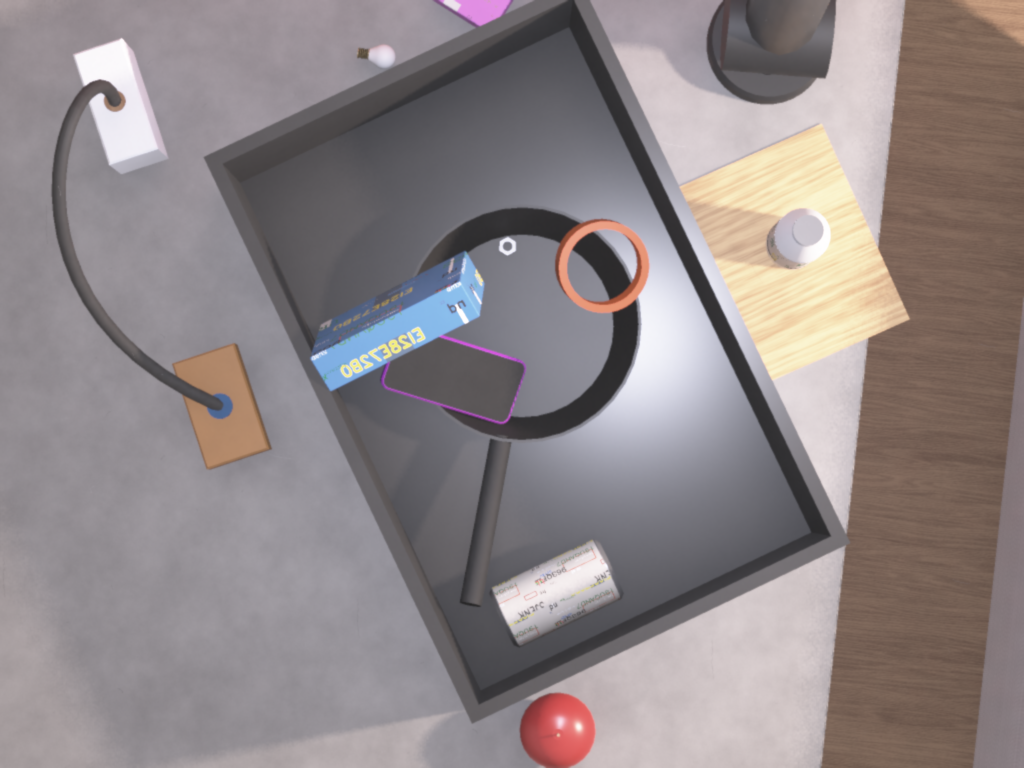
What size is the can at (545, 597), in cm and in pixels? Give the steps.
Physical span ≈ 12.1 cm
Edge pixels: (501, 619), (611, 567)
Span in the image = √((611 − 501)² + (619 − 567)²) = 122 px
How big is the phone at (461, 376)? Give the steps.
Physical span ≈ 13.0 cm
Edge pixels: (398, 357), (517, 393)
Span in the image = √((517 − 398)² + (393 − 357)²) = 124 px
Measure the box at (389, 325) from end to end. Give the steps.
Physical span ≈ 18.0 cm
Edge pixels: (314, 363), (481, 279)
Span in the image = √((481 − 314)² + (363 − 279)²) = 187 px
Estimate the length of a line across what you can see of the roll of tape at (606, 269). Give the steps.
Physical span ≈ 9.5 cm
Edge pixels: (569, 232), (635, 298)
Span in the image = √((635 − 569)² + (298 − 232)²) = 93 px
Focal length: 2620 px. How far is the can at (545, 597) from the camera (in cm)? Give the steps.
Depth = focal length × physical span / span in the image = 2620 × 12.1 / 122 = 259.9 cm
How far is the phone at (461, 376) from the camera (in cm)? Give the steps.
Depth = focal length × physical span / span in the image = 2620 × 13.0 / 124 = 274.7 cm
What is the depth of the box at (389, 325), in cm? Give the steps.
Depth = focal length × physical span / span in the image = 2620 × 18.0 / 187 = 252.2 cm
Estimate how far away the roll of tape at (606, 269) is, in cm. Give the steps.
Depth = focal length × physical span / span in the image = 2620 × 9.5 / 93 = 267.6 cm
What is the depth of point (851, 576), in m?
3.455
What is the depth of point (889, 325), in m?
2.677
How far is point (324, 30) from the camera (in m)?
2.689
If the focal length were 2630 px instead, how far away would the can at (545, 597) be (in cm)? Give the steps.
Depth = focal length × physical span / span in the image = 2630 × 12.1 / 122 = 260.8 cm
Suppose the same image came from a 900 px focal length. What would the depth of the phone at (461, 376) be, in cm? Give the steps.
Depth = focal length × physical span / span in the image = 900 × 13.0 / 124 = 94.4 cm
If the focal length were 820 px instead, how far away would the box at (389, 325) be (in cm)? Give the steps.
Depth = focal length × physical span / span in the image = 820 × 18.0 / 187 = 78.9 cm
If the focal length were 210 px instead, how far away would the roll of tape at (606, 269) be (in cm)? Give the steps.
Depth = focal length × physical span / span in the image = 210 × 9.5 / 93 = 21.5 cm
